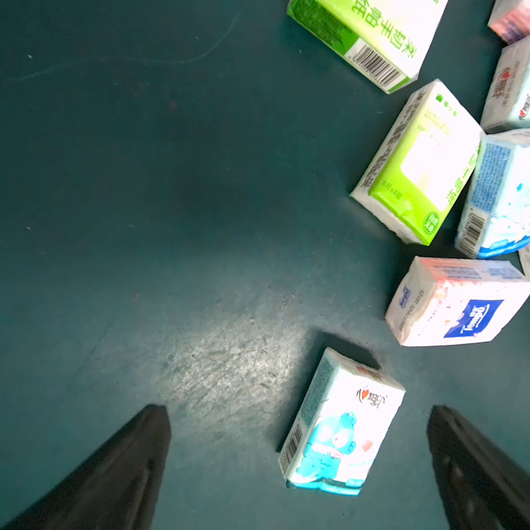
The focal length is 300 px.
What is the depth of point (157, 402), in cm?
16.4
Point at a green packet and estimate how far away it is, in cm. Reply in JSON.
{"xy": [417, 173], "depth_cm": 16.3}
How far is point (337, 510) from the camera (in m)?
0.212
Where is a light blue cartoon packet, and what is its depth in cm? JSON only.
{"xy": [353, 400], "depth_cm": 17.1}
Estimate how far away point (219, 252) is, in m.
0.164
